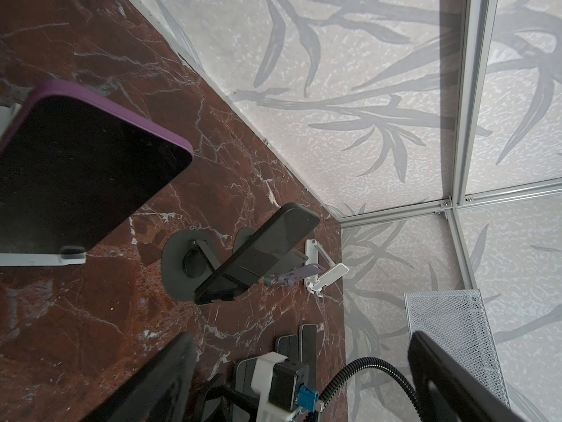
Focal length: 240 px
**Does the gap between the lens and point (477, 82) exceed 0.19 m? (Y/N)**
Y

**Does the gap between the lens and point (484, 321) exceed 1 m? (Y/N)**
N

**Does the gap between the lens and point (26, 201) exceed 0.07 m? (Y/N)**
Y

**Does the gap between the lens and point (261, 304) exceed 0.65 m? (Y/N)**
N

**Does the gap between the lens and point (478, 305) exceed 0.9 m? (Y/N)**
N

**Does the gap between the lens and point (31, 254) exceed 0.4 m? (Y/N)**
N

